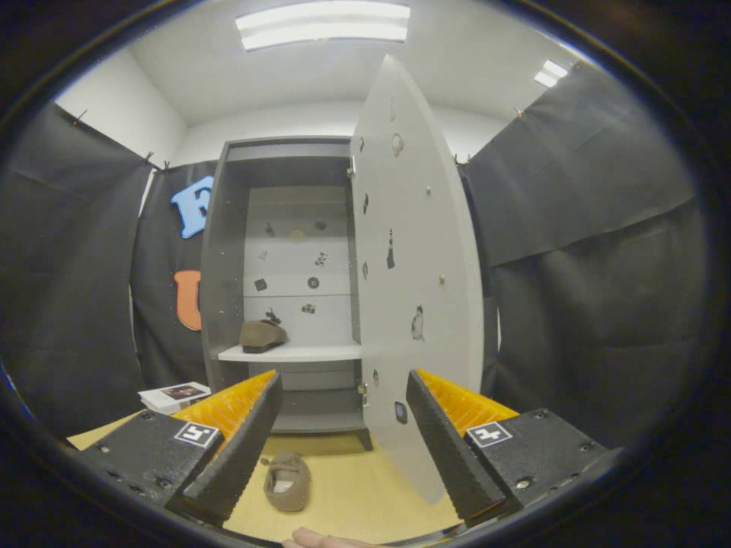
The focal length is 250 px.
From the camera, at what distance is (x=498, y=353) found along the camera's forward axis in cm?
106.3

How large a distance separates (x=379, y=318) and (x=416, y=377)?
30.5 cm

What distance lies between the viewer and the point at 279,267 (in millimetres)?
803

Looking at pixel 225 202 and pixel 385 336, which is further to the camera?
pixel 225 202

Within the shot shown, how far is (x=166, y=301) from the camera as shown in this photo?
2.756 feet

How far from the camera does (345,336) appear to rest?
800mm

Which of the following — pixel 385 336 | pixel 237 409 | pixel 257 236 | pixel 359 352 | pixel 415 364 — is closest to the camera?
pixel 237 409

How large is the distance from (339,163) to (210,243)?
464mm

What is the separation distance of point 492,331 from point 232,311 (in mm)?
1133

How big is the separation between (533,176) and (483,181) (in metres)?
0.358

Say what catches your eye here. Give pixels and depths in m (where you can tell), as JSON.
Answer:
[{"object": "grey shoe cabinet", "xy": [224, 251], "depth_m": 0.595}, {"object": "white shelf", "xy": [304, 353], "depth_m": 0.553}, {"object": "wooden floor", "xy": [357, 495]}]

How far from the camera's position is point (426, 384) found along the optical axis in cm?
12.4

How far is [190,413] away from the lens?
0.069 metres

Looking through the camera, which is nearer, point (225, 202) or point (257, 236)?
point (225, 202)

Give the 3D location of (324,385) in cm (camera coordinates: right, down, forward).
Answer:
(-13.3, 43.6, 74.6)

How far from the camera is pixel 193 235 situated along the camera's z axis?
935 mm

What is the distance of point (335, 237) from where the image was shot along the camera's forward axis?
0.867 m

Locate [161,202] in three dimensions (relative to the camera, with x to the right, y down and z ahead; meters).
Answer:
(-1.067, -0.446, 0.901)
